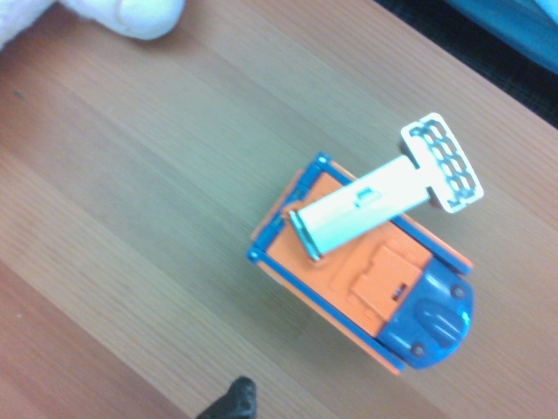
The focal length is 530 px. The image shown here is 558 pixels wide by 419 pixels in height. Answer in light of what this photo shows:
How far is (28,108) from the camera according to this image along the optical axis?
0.840 ft

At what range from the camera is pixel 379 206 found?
17.9 centimetres

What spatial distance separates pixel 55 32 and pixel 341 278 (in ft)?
0.603

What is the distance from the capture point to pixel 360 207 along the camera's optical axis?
17.9cm

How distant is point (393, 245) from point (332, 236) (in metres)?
0.025

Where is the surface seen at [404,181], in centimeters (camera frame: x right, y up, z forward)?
(4.2, 0.8, 17.9)

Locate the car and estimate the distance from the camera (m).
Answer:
(366, 261), 0.190 m

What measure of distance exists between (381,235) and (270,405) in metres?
0.102

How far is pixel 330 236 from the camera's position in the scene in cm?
17.9

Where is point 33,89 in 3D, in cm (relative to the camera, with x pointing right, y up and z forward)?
(-11.8, 5.5, 25.7)

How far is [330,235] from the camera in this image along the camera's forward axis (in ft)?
0.587

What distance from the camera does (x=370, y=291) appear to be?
7.32 inches

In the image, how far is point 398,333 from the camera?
183mm

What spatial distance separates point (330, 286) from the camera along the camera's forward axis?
0.190 meters
